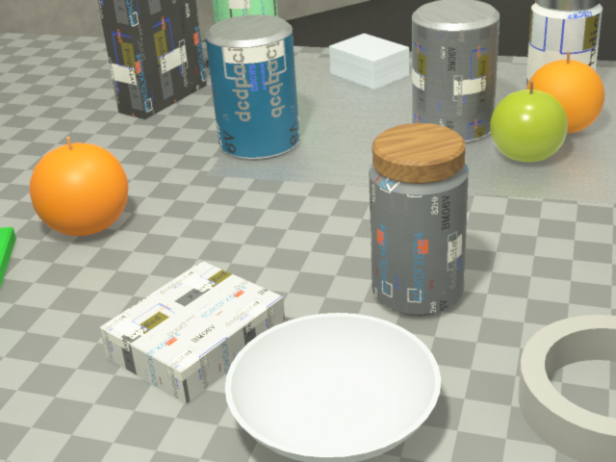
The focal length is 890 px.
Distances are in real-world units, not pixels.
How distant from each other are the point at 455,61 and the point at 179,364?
374 millimetres

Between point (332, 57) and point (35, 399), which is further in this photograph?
point (332, 57)

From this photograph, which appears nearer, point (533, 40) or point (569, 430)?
point (569, 430)

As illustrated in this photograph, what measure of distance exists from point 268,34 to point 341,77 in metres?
0.21

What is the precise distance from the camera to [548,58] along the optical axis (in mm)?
832

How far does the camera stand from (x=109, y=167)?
0.67 m

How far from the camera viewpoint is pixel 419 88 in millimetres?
777

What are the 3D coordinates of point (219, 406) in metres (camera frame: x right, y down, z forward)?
(-0.051, 0.102, 0.519)

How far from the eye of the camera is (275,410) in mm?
506

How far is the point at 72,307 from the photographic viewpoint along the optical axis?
0.61m

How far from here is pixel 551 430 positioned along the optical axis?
0.47 metres

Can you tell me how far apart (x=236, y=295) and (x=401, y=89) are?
403 mm

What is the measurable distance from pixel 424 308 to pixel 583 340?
0.10 meters

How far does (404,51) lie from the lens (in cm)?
91.3

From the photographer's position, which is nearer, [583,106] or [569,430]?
[569,430]

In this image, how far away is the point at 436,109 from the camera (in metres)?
0.77

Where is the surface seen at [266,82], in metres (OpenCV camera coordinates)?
(-0.035, -0.124, 0.745)

